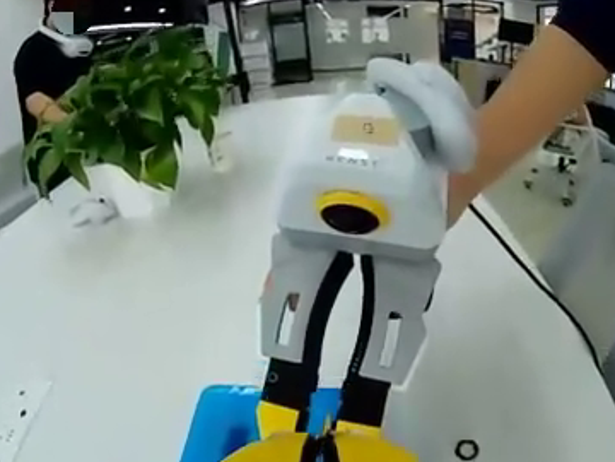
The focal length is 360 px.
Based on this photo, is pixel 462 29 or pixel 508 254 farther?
pixel 462 29

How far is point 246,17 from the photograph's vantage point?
18.578 feet

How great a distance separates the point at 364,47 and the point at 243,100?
4.815 m

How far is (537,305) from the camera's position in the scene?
0.331 metres

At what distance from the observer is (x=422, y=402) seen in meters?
0.257

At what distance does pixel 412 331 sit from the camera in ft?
0.534

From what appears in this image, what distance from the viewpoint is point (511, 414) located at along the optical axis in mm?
229

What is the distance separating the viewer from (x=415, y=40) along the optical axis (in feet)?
17.732

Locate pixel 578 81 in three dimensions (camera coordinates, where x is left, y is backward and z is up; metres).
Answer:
(-0.225, -0.220, 0.134)

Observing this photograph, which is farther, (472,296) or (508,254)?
(508,254)

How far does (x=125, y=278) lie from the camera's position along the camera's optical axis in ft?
1.530

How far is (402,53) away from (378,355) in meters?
6.511

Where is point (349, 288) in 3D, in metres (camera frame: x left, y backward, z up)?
(-0.047, -0.398, -0.064)

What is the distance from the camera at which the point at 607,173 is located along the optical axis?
0.302 metres

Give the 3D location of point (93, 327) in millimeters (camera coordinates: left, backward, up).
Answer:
(268, -378, -113)

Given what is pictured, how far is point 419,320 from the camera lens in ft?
0.539

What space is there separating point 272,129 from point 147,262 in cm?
73.7

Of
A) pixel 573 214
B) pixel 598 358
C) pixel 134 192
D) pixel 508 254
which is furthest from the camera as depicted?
pixel 134 192

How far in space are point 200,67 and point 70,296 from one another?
1.425ft

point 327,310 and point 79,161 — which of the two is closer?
point 327,310

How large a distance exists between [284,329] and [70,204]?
0.902 meters

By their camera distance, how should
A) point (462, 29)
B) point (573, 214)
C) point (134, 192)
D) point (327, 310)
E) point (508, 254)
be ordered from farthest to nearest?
point (462, 29) > point (134, 192) > point (508, 254) > point (573, 214) > point (327, 310)

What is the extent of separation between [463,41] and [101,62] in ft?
20.652
